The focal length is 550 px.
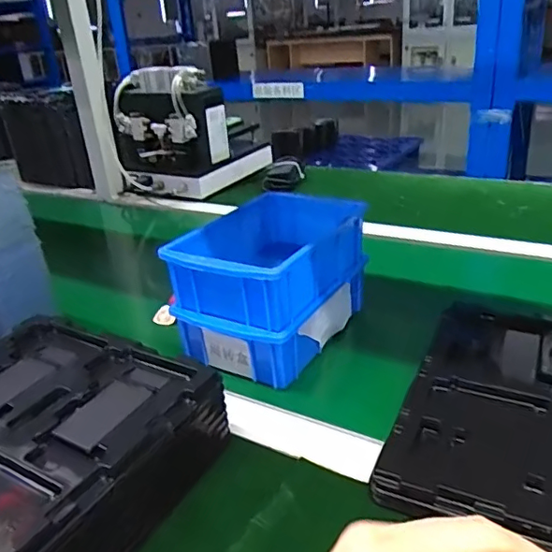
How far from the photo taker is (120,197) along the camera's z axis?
1.05m

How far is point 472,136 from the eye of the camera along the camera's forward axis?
216.7 centimetres

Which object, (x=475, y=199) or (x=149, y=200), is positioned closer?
(x=475, y=199)

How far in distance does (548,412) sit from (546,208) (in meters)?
0.52

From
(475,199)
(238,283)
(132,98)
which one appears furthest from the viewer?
(132,98)

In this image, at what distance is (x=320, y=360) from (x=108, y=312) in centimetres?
67.0

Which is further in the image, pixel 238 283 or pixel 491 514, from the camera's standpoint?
pixel 238 283

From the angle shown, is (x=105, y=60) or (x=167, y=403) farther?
(x=105, y=60)

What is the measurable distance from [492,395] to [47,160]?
99.4 cm

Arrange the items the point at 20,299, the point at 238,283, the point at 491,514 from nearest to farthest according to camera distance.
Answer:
the point at 491,514 → the point at 238,283 → the point at 20,299

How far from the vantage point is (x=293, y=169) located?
41.09 inches

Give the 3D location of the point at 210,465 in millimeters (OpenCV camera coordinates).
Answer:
(-49, 143, 417)

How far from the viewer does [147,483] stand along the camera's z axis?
0.36 meters

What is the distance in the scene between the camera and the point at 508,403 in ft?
1.45

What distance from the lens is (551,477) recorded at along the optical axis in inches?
14.58

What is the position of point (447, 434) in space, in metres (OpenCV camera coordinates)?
(0.128, 0.118, 0.411)

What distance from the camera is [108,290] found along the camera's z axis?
43.95 inches

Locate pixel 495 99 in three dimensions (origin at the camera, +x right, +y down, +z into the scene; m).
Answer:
(0.850, -0.683, 2.132)

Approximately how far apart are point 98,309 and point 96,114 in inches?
14.92

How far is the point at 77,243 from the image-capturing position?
1.03 m

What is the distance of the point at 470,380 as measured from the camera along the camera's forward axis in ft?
1.54

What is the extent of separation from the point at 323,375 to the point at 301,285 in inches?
4.77

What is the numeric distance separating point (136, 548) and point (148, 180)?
773mm
